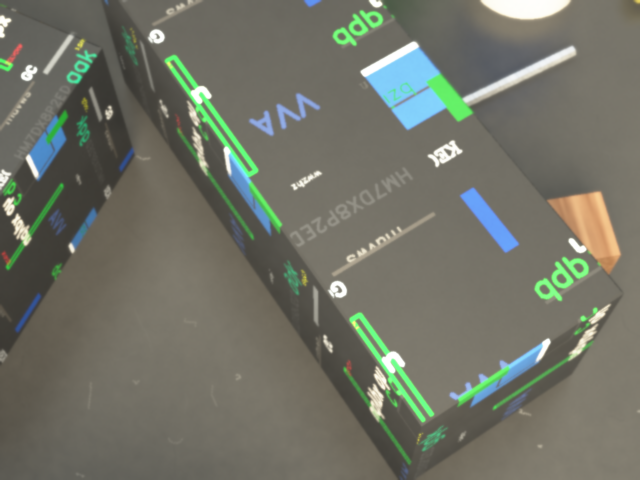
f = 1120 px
(1) Say the depth of the point at [470, 393]. In centimeters, please.
Solution: 30.4 centimeters
(2) Say the depth of the point at [53, 173]. In centimeters, please.
Solution: 36.1 centimeters
(3) Say the depth of the point at [353, 389]. In centimeters, please.
Solution: 35.4 centimeters
(4) Say the depth of the point at [296, 153]. In centimeters, please.
Solution: 33.5 centimeters
(5) Say the depth of the point at [133, 143]. In centimeters, please.
Solution: 42.2 centimeters
(6) Say the depth of the point at [75, 329]. In centimeters, please.
Solution: 39.0 centimeters
(7) The point at [358, 406] is how far from the camera in centimeters?
Solution: 36.2 centimeters
